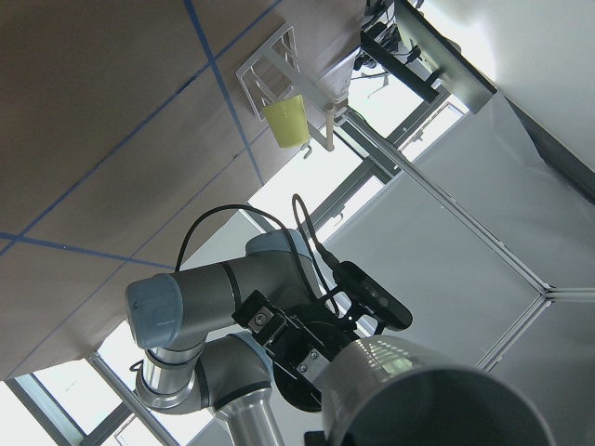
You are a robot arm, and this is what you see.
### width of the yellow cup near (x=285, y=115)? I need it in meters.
0.064 m.

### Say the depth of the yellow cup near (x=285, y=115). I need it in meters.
0.747 m.

